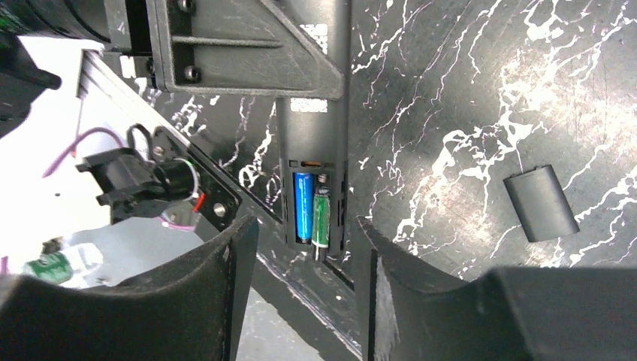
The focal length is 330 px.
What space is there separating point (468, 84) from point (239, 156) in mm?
298

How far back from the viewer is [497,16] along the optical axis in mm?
281

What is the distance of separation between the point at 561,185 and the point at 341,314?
0.284m

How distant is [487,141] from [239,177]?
31.4 cm

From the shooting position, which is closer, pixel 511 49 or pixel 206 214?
pixel 511 49

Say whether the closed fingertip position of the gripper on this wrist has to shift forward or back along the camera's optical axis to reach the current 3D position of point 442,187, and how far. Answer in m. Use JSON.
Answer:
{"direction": "forward", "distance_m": 0.181}

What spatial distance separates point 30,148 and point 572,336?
81.9 cm

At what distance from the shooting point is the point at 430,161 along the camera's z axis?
33.1 cm

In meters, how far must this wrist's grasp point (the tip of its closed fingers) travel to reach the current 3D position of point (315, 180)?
0.038

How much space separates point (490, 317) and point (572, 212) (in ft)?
1.041

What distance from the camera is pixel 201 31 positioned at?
0.497ft

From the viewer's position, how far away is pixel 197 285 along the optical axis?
0.247 ft

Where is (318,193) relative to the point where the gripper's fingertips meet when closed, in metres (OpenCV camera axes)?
(0.007, -0.012, 0.033)

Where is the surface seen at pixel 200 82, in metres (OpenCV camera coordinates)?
(-0.058, -0.050, 0.160)

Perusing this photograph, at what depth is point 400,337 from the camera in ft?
0.203

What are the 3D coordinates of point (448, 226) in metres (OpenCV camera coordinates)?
(0.133, 0.043, 0.334)

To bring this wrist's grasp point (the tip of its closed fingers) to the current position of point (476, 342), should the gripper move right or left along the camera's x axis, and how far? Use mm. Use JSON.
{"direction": "right", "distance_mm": 27}

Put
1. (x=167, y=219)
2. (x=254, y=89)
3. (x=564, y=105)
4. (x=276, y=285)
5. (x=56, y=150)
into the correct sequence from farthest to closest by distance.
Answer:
(x=56, y=150) → (x=167, y=219) → (x=276, y=285) → (x=564, y=105) → (x=254, y=89)

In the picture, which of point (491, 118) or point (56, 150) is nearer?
point (491, 118)

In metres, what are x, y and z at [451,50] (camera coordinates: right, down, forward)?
(0.124, -0.125, 0.303)

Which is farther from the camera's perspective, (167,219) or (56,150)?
(56,150)

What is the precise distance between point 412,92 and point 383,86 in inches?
1.23

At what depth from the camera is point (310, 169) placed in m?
0.176

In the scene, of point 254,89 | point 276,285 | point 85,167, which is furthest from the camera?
point 276,285

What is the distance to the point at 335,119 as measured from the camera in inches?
6.45

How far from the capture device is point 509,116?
29.1cm

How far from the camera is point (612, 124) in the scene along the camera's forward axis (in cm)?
25.8
